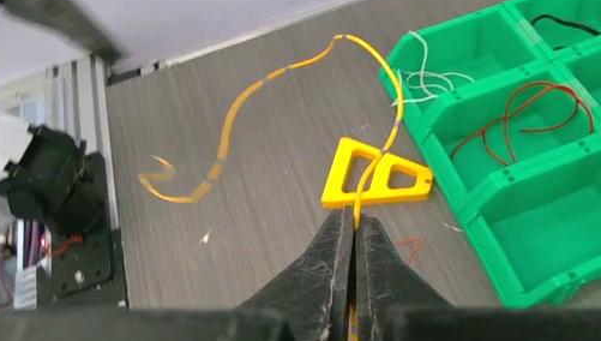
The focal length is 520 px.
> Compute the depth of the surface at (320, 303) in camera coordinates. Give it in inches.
3.3
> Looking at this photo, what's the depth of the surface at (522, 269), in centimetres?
53.2
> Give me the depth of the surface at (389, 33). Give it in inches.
30.7
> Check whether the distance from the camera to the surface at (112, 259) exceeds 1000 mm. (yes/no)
No
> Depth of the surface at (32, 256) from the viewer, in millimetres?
675
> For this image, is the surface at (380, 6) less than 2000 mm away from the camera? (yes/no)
Yes
